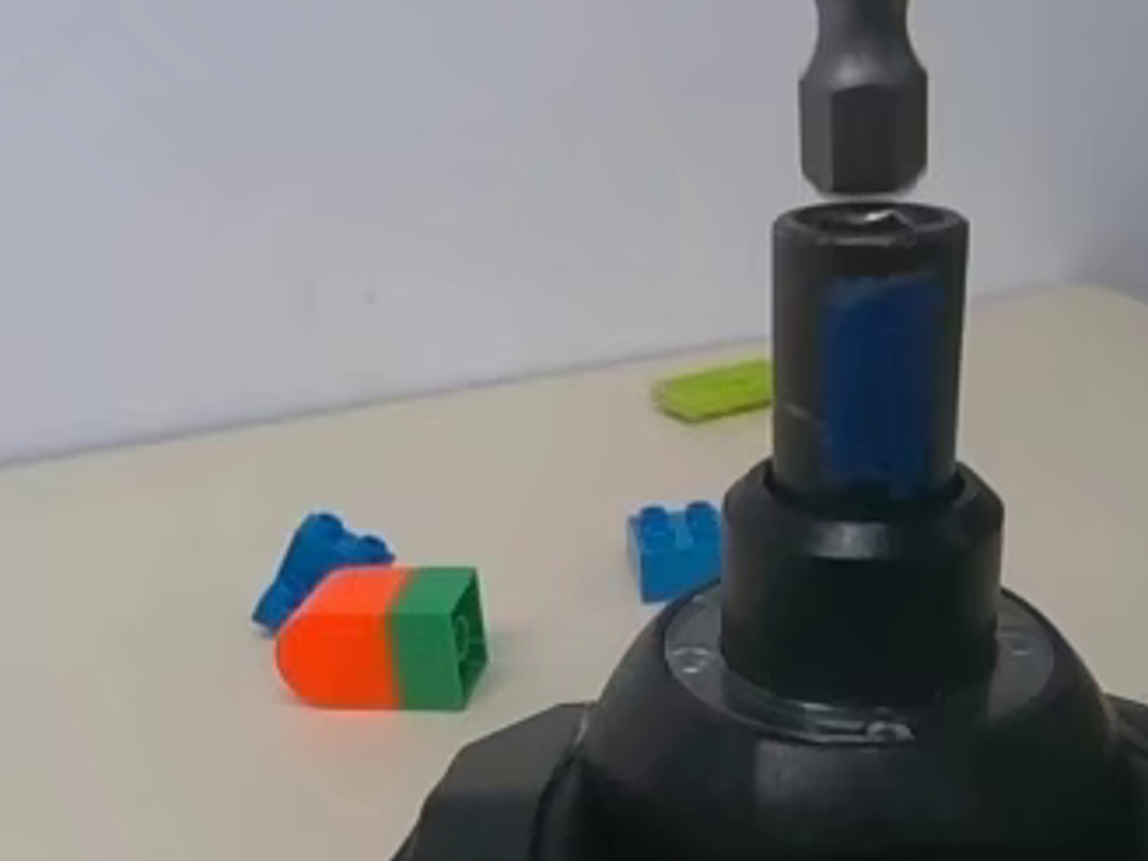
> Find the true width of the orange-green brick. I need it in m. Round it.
about 0.06 metres
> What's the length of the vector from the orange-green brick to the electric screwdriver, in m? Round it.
about 0.31 metres
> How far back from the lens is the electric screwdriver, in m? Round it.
about 0.07 metres
